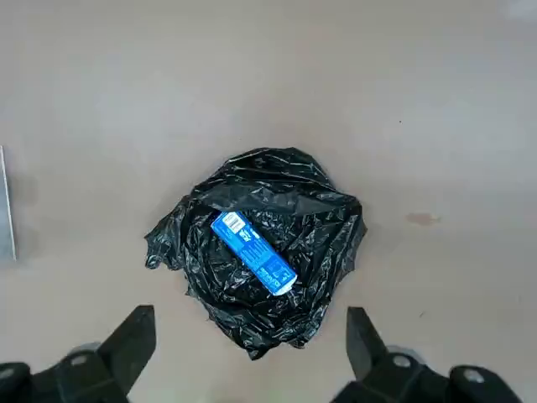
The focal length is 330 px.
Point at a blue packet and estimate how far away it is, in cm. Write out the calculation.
Position in the image: (253, 253)
Endpoints: (220, 214), (290, 290)
Apparent span = √((290 - 220)² + (290 - 214)²) = 103 px
True span ≈ 19.1 cm
Depth = focal length · true span / apparent span = 330 · 19.1 / 103 = 61.2 cm
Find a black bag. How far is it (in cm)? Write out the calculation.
Position in the image: (327, 227)
Endpoints: (207, 311), (327, 175)
Apparent span = √((327 - 207)² + (311 - 175)²) = 181 px
True span ≈ 33.8 cm
Depth = focal length · true span / apparent span = 330 · 33.8 / 181 = 61.6 cm
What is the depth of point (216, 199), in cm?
50.4
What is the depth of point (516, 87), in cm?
60.1
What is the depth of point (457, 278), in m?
0.67
